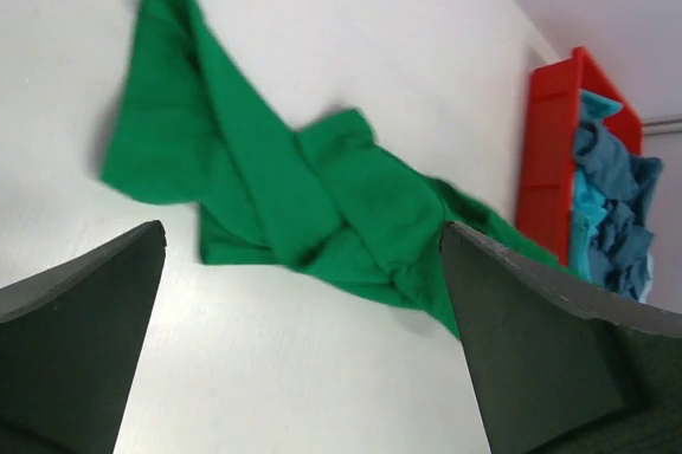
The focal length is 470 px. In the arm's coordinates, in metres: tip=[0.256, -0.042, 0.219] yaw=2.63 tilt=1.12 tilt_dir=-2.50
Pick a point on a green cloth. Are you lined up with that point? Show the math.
Green cloth: pixel (315, 200)
Going straight down, the gripper lands at: (103, 224)
Gap right in the picture: about 0.174 m
Gap up in the picture: about 0.019 m
Picture right, in the arm's axes = (cos(yaw), sin(yaw)) = (cos(2.63), sin(2.63)) = (-0.872, 0.490)
Picture up, in the arm's axes = (-sin(yaw), cos(yaw)) = (-0.490, -0.872)
Move = gap right * picture right + gap up * picture up = 0.174 * (-0.872, 0.490) + 0.019 * (-0.490, -0.872) = (-0.161, 0.069) m
Goal = tip + move = (0.256, -0.042) + (-0.161, 0.069) = (0.095, 0.027) m
Length of the move = sqrt((-0.161)^2 + 0.069^2) = 0.175 m
Lined up (within 0.02 m)? 0.175 >= 0.02, so no
